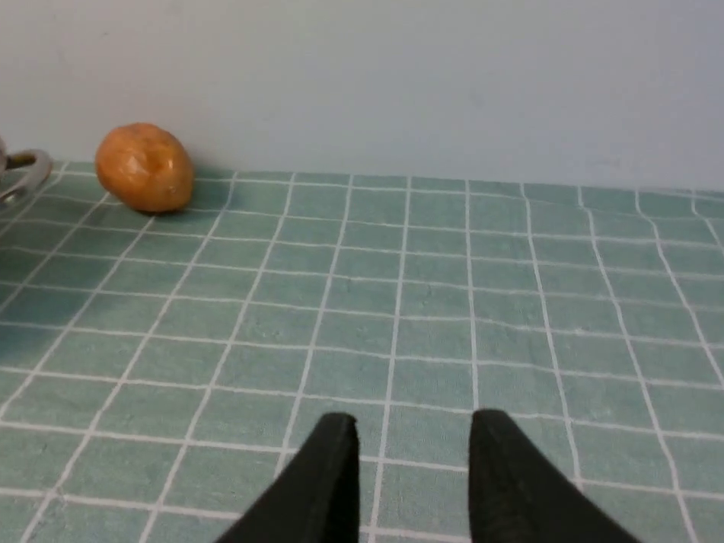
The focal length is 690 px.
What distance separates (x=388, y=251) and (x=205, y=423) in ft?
0.631

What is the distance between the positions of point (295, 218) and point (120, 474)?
257 millimetres

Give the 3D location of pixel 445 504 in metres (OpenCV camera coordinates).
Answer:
(0.036, 0.101, 0.296)

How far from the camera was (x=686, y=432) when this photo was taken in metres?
0.332

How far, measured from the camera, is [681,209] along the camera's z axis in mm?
534

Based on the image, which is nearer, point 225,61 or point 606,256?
point 606,256

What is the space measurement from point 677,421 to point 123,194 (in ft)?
1.307

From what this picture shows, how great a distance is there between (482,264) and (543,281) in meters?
0.043

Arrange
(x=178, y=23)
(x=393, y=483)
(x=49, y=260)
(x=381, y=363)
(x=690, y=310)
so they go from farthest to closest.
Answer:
(x=178, y=23) > (x=49, y=260) > (x=690, y=310) > (x=381, y=363) > (x=393, y=483)

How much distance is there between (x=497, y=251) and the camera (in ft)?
1.579

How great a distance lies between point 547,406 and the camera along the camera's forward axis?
0.348 m

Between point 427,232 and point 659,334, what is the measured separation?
17.7 centimetres

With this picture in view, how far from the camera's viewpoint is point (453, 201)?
0.545 m

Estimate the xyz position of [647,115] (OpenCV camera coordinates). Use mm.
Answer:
(219, -120, 524)

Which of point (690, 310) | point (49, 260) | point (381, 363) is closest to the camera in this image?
point (381, 363)

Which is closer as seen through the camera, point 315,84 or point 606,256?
point 606,256

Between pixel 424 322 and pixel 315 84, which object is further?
pixel 315 84

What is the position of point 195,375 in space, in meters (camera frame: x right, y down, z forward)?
(-0.088, 0.055, 0.369)

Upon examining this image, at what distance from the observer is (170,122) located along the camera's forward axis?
57.7 centimetres

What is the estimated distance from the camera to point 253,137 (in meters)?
0.575

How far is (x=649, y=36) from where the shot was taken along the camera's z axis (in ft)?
1.606

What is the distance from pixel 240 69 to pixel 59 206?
175mm

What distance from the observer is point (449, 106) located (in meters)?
0.538
